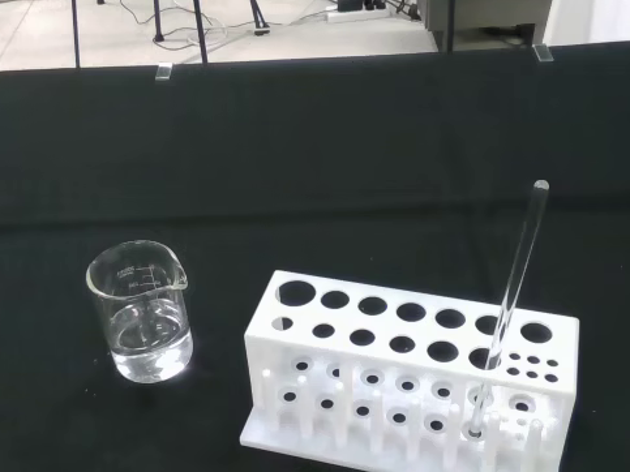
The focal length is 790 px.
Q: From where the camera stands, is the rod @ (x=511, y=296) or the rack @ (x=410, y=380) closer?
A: rod
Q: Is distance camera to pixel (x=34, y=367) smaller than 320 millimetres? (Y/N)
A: N
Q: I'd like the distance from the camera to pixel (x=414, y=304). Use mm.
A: 579
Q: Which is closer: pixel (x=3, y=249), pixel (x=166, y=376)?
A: pixel (x=166, y=376)
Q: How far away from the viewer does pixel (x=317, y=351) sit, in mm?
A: 552
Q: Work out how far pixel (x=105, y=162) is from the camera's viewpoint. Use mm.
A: 895
